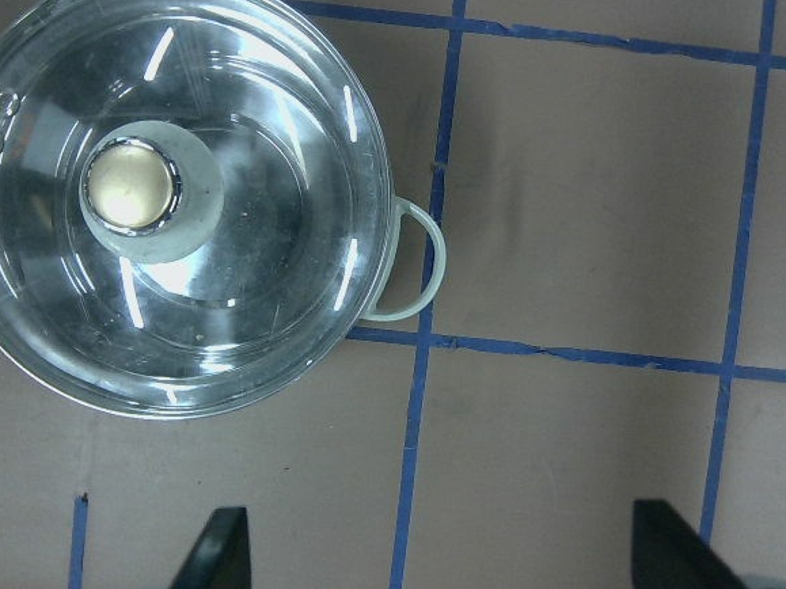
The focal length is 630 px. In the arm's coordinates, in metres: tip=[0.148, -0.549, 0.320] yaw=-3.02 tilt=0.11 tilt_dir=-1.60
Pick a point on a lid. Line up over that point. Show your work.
Lid: pixel (174, 187)
Spot straight below the gripper: (400, 371)
Error right in the image ≈ -0.107 m
Error up in the image ≈ 0.107 m
Image right, in the arm's axes = (cos(yaw), sin(yaw)) = (cos(-3.02), sin(-3.02)) = (-0.993, -0.121)
Image up, in the arm's axes = (-sin(yaw), cos(yaw)) = (0.121, -0.993)
Move = error right × image right + error up × image up = -0.107 × (-0.993, -0.121) + 0.107 × (0.121, -0.993) = (0.119, -0.093) m
New position = tip + move = (0.148, -0.549) + (0.119, -0.093) = (0.267, -0.642) m
Distance to move = √(0.119² + (-0.093)²) = 0.151 m
Lined up before the move (within 0.02 m)? 0.151 ≥ 0.02, so no
